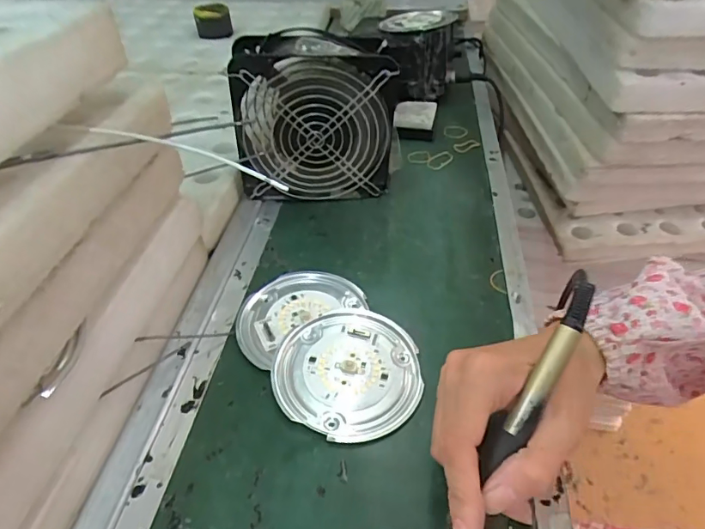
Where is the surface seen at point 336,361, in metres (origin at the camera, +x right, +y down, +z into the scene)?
(-0.012, 0.071, 0.349)

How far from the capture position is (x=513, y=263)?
0.429m

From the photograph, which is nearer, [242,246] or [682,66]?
[242,246]

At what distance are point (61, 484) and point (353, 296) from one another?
0.234 m

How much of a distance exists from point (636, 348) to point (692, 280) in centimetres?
7.0

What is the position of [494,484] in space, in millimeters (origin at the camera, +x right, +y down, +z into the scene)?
(66, 102, 222)

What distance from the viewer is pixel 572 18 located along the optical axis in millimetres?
626

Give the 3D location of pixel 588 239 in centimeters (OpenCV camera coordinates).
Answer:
(33.3, -3.6, 67.2)

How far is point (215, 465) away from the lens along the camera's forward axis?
0.302m

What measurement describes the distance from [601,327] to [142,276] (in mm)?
294

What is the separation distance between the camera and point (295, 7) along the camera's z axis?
91.7 centimetres

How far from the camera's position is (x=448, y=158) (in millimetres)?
572

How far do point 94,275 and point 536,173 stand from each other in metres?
0.695

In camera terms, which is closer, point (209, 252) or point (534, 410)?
point (534, 410)

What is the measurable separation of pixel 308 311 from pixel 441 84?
0.439m

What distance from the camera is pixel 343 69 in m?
0.420

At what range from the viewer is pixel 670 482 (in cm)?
105.5

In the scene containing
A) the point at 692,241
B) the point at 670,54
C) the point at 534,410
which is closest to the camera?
the point at 534,410

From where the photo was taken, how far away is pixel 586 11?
1.932ft

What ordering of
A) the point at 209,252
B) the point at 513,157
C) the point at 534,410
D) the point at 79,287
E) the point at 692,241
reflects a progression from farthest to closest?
the point at 513,157 → the point at 692,241 → the point at 209,252 → the point at 79,287 → the point at 534,410

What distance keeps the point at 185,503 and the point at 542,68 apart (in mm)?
738

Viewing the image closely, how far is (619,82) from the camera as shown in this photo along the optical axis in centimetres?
51.8

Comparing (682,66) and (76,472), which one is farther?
(682,66)
